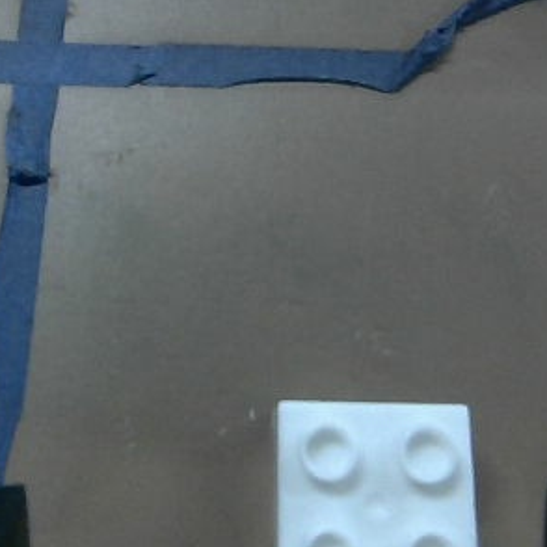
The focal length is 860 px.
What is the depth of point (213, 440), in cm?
16.3
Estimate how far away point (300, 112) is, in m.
0.183
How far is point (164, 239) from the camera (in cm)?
17.5
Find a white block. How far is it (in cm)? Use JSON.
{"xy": [376, 533], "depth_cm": 13.9}
